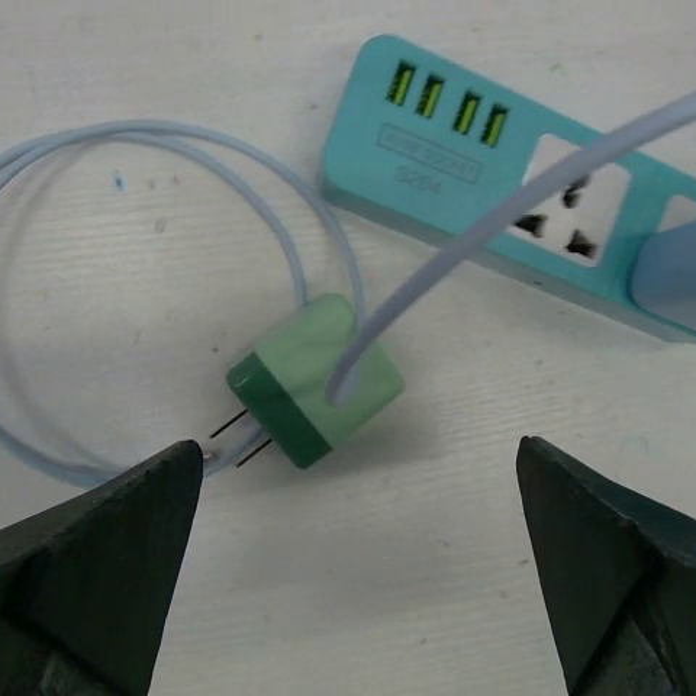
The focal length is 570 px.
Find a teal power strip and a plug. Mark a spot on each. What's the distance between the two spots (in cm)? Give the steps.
Teal power strip: at (432, 141), depth ~ 17.0 cm
Plug: at (277, 380), depth ~ 17.2 cm
Gap in the image plane ~ 8.6 cm
Depth gap = 17.2 - 17.0 = 0.2 cm
Straight-line distance = sqrt(gap in the image plane**2 + depth gap**2) = sqrt(8.6**2 + 0.2**2) = 8.6 cm
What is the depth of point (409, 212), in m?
0.17
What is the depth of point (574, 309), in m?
0.22
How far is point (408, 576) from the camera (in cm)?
21.8
